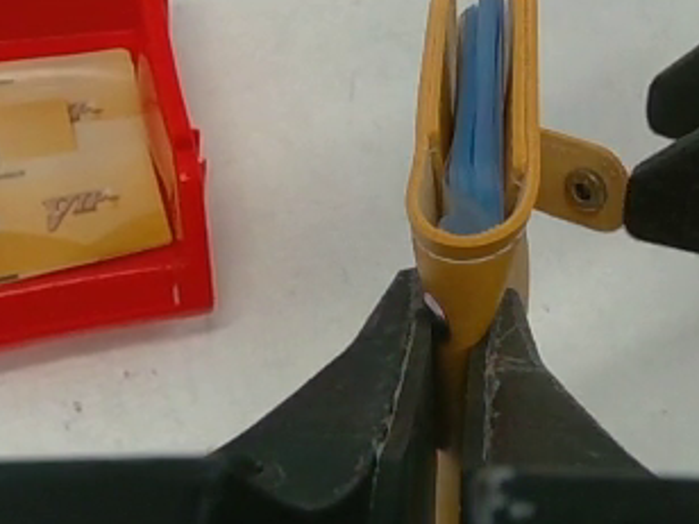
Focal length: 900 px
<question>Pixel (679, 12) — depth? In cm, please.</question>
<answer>The camera is 55.6 cm from pixel (679, 12).</answer>
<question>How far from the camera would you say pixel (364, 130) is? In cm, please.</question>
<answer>Roughly 48.4 cm.</answer>
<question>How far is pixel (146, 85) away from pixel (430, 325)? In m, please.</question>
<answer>0.329 m</answer>
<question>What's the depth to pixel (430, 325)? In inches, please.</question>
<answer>About 4.7 in.</answer>
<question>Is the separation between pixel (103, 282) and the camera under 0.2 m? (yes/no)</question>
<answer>no</answer>
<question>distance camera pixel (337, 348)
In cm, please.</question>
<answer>The camera is 43.7 cm from pixel (337, 348).</answer>
